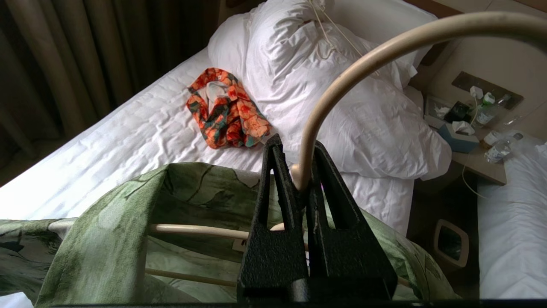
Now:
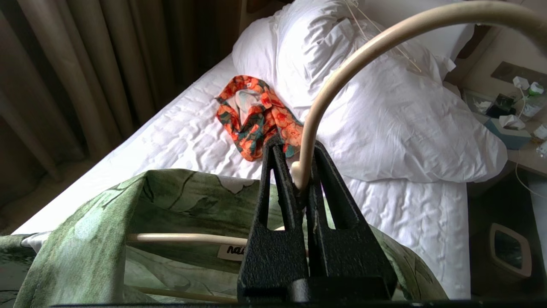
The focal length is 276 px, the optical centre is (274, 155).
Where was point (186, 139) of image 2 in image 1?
[155, 125]
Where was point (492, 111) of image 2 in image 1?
[447, 116]
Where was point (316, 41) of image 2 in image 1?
[280, 40]
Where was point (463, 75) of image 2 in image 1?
[427, 81]
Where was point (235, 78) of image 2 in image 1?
[207, 70]
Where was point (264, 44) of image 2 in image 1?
[236, 39]
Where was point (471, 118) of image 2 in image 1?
[419, 121]
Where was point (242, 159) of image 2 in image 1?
[207, 146]
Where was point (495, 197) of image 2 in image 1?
[448, 196]
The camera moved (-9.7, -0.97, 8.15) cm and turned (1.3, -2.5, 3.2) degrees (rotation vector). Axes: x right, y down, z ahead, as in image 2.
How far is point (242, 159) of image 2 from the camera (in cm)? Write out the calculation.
In image 1: (207, 146)
Lens distortion: small
Corrected for the turn = (207, 146) rotated by (-1.3, 2.5, -3.2) degrees = (219, 156)
Shift in x = 219 - 242 = -23 px
Pixels from centre = 219 - 274 = -55 px
Depth = (focal length * move right - pixels from centre * move ahead) / shift = (276 * (-9.7) - (-55) * 8.15) / (-23) = (-2677.2 - (-448.25)) / (-23) = -2228.95 / (-23) = 96.9 cm
